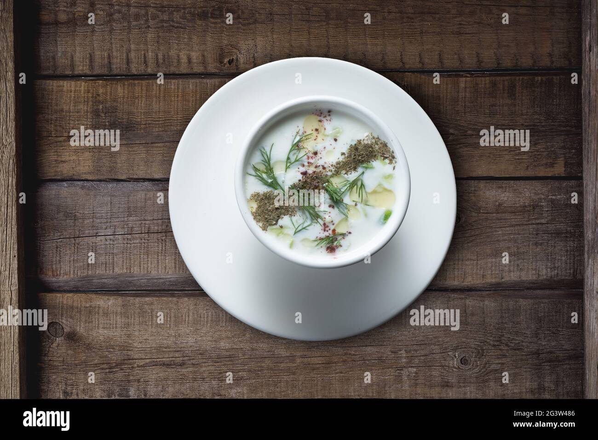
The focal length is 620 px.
Depth-wise, the weathered wood plank at x=161, y=264 or the dill sprig at x=267, y=170: which comes first? the dill sprig
In the real world, how wide is the weathered wood plank at x=161, y=264? I need it in cm. roughly 8.9 centimeters
Is the soup at x=321, y=182 more than 20 centimeters wide, edge to edge? no
what length is the weathered wood plank at x=161, y=264
I need it in cm. close to 46.5 centimeters
Find the true width of the white bowl at x=376, y=130. I need it in cm. My estimate is 12.2 centimeters.
Give me the width of the white plate at x=267, y=270, please. I need it in cm. Looks like 21.9 centimeters.
